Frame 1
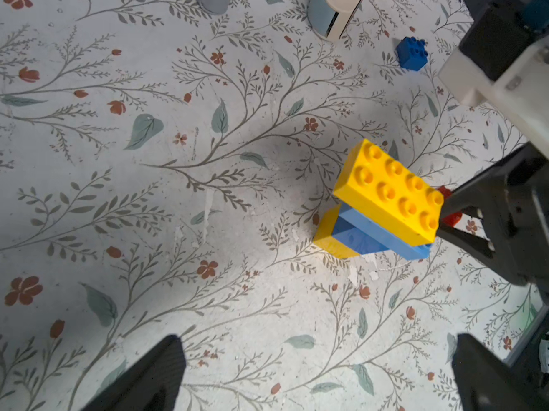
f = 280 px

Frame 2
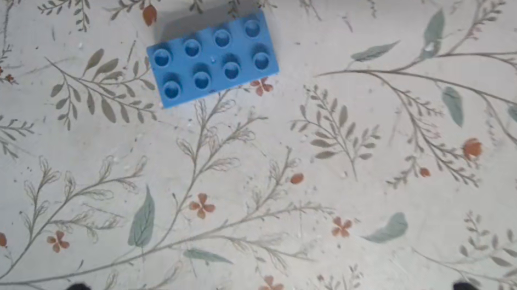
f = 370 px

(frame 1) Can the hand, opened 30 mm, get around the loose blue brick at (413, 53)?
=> no
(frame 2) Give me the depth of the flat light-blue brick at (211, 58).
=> 193 mm
